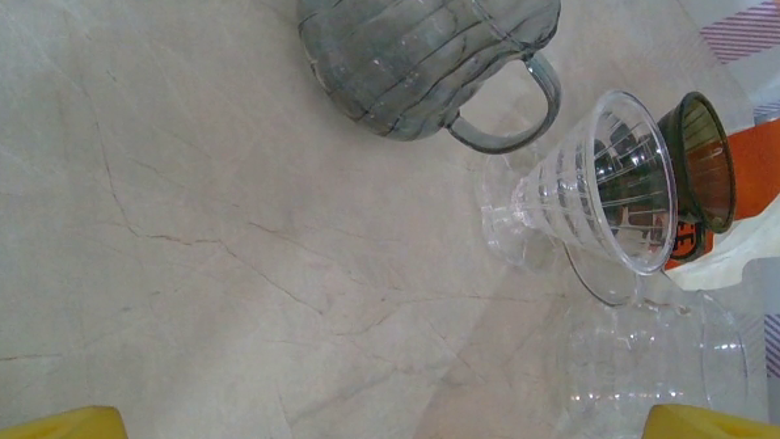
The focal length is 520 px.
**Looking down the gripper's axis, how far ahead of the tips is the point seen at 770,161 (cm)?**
Moving straight along its axis, the tool tip reaches the level of the point seen at 770,161 after 30.8 cm.

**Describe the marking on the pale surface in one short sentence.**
The surface has thin, irregular brownish veins like those in marble.

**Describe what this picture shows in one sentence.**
A grey glass pitcher, some clear and dark-tinted glassware, and an orange and white package sit on a pale marbled surface, with two yellow gripper tips at the bottom edge.

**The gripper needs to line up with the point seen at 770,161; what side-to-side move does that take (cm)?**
The left/right gap between the gripper fingers and the point seen at 770,161 measures 30.0 cm to the right.

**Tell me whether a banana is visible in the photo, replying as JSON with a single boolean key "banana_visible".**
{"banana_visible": false}

